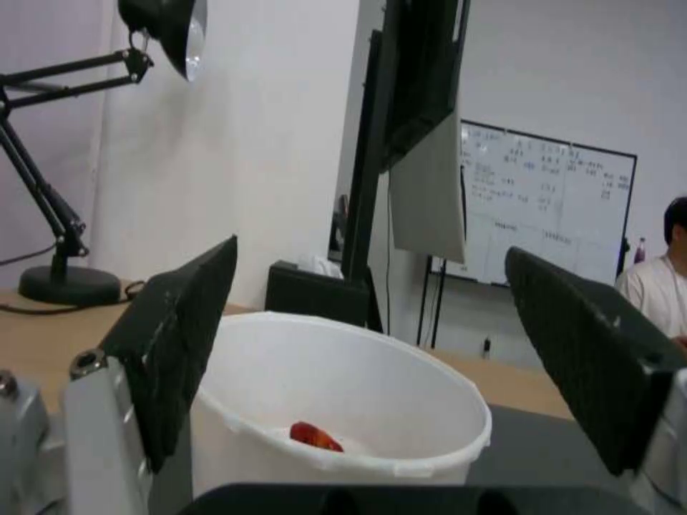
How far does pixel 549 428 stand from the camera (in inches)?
20.54

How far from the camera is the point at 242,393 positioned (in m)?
0.320

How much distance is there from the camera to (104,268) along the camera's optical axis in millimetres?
779

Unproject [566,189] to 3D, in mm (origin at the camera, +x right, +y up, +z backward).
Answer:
(1820, 412, -2805)

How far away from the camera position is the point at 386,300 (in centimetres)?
300.8

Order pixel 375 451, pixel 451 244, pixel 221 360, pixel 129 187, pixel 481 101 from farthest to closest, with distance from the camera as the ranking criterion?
pixel 481 101 > pixel 451 244 > pixel 129 187 > pixel 375 451 > pixel 221 360

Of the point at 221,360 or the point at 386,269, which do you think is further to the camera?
the point at 386,269

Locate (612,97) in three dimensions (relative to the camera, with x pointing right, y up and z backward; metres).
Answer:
(2.219, 0.979, -2.823)

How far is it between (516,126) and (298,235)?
2.647 m

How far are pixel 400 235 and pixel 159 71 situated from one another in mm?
1542

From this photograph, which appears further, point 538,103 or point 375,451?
point 538,103

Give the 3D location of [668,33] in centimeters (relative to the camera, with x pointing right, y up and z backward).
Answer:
(264.3, 136.0, -280.6)

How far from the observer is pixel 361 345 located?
37.1cm

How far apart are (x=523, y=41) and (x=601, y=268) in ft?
5.116

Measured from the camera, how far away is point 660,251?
9.511 ft

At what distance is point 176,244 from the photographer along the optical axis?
783 mm

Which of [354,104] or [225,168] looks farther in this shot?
[354,104]

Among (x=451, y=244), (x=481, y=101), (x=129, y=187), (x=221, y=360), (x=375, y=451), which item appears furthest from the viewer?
(x=481, y=101)

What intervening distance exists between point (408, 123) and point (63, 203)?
0.723 metres

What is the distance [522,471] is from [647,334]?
1.254 ft

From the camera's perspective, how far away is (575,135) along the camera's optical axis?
283.7cm

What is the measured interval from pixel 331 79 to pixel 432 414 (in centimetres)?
63.4

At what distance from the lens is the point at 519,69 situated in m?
2.799
